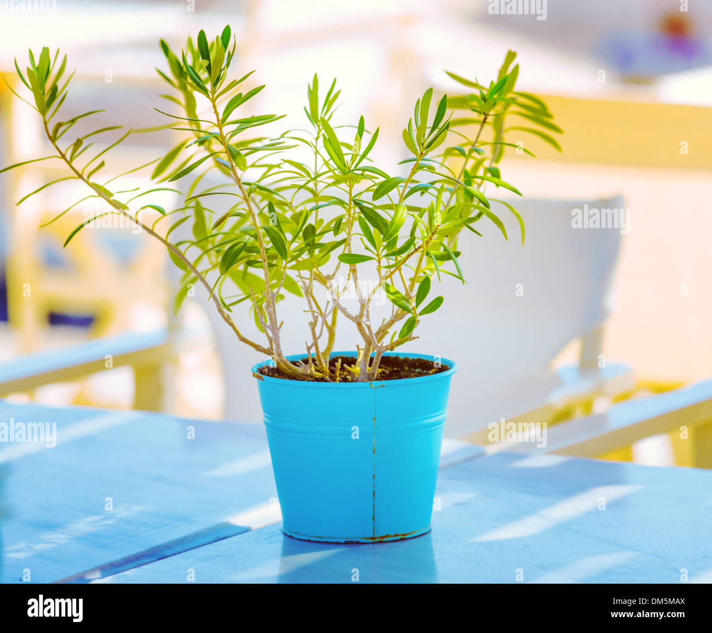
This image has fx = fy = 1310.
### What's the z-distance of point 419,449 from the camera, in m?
0.964 m

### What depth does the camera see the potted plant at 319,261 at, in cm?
99.4 cm

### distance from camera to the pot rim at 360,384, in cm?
93.8 cm

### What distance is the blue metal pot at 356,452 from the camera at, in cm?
94.8 cm

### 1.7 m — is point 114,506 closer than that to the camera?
Yes

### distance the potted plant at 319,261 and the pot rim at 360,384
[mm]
110 mm

